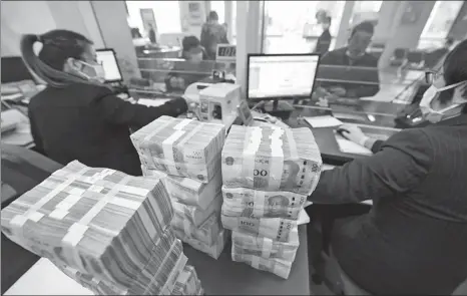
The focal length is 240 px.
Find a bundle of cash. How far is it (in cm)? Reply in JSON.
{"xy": [271, 160], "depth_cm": 41.2}
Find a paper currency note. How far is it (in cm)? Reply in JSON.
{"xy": [262, 203], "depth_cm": 45.4}
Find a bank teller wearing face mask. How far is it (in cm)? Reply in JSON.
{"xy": [83, 106], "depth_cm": 80.4}
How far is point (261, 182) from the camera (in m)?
0.432
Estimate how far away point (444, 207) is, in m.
0.583
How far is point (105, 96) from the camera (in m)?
0.844
